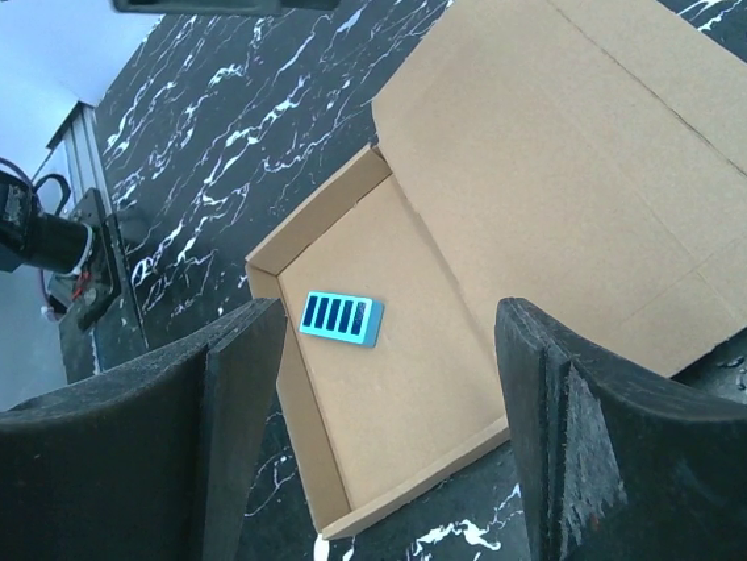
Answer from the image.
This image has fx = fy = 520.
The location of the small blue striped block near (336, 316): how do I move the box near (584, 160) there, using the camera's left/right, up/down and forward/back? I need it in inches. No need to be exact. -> 5 inches to the left / 3 inches down / 4 inches forward
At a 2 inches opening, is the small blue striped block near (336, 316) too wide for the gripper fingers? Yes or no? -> No
